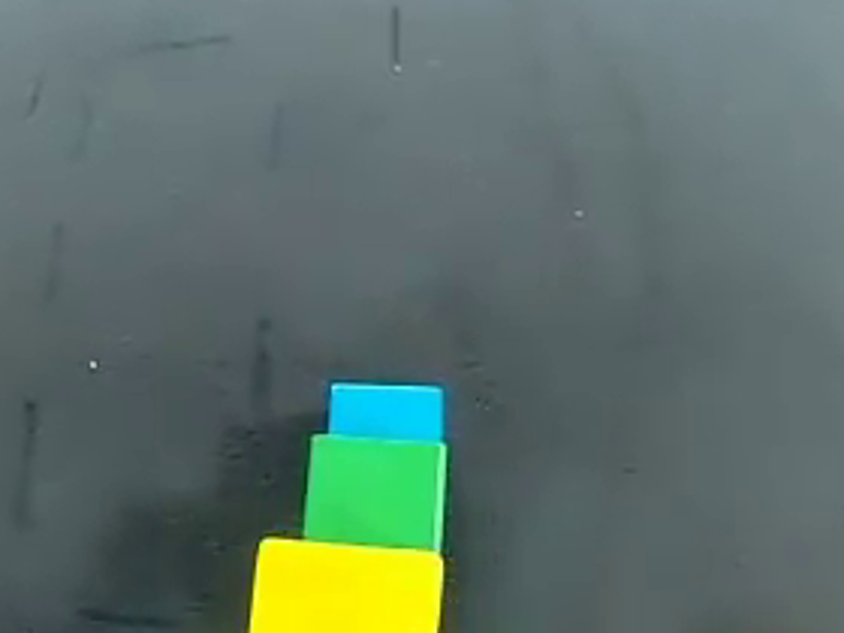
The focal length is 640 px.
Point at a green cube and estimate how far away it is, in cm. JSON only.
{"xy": [378, 489], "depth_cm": 13.8}
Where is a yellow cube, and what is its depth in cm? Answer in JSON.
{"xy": [345, 631], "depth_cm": 10.4}
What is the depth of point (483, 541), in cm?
19.2
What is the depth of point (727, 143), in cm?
21.8
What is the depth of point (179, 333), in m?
0.212
